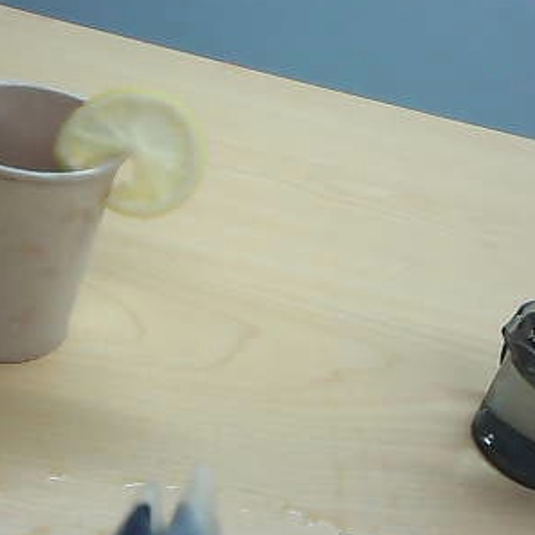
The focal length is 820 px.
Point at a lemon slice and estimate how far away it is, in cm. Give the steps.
Position in the image: (137, 126)
Opposite edges: (86, 103), (188, 197)
Span in pixels = √((188 - 86)² + (197 - 103)²) = 139 px
Actual span ≈ 5.2 cm
Depth = focal length · actual span / span in pixels = 820 · 5.2 / 139 = 30.7 cm
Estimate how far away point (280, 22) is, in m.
0.70
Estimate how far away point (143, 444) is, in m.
0.31
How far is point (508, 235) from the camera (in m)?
0.56
